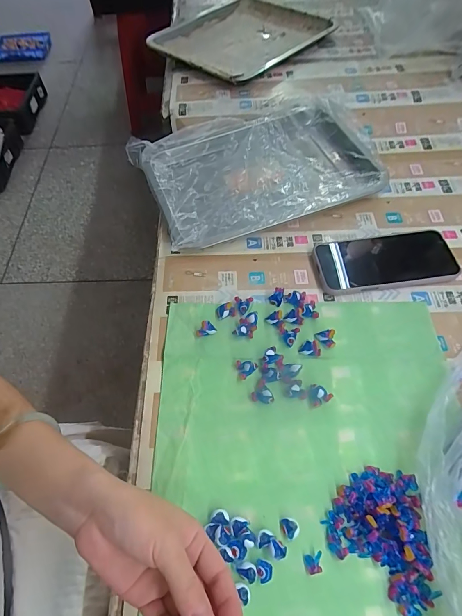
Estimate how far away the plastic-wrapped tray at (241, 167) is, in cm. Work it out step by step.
Endpoints: (155, 200), (364, 135)
Actual size: about 31.5 cm
Apparent size = sqrt((364 - 155)^2 + (200 - 135)^2) = 219 px
Focal length: about 330 px
Distance = focal length * actual size / apparent size = 330 * 31.5 / 219 = 47.5 cm
